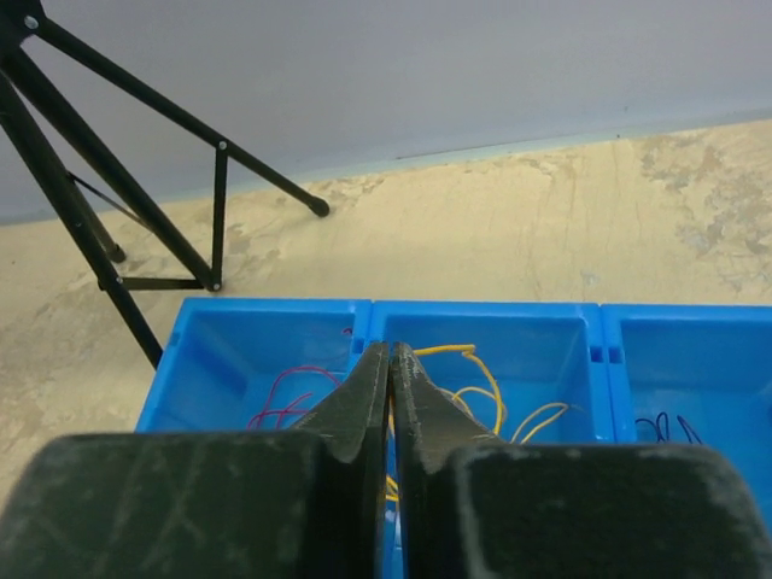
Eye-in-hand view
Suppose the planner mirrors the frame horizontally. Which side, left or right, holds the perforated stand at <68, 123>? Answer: right
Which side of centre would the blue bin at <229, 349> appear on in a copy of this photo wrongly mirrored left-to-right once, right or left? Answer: right
